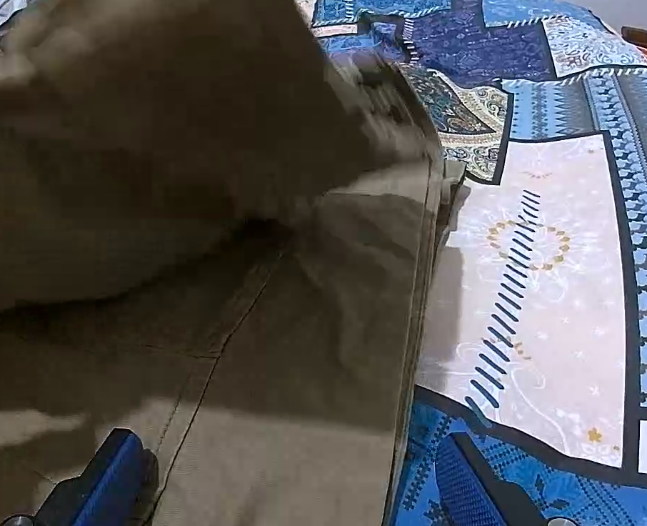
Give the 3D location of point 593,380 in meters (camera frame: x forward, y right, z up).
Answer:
(0.162, 0.119, -0.046)

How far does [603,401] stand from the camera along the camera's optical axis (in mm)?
152

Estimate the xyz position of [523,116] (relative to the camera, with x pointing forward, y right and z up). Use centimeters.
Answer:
(39.7, 20.2, 15.3)

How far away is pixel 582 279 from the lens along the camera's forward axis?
0.698 ft

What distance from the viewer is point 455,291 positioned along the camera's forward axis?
0.735 feet

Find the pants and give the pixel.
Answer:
(273,368)

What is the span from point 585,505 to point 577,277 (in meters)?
0.13

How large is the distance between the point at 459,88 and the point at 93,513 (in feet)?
1.57

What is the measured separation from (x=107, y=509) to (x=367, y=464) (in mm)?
72

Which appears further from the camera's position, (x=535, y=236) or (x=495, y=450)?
(x=535, y=236)

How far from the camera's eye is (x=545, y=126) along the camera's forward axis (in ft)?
1.21

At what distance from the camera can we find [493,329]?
19.8 cm

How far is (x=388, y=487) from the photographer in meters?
0.11

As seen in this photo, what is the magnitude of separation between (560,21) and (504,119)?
0.801 ft

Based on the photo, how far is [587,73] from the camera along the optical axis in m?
0.40

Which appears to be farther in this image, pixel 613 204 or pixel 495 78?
pixel 495 78

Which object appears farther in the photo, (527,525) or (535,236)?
(535,236)

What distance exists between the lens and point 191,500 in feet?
0.34
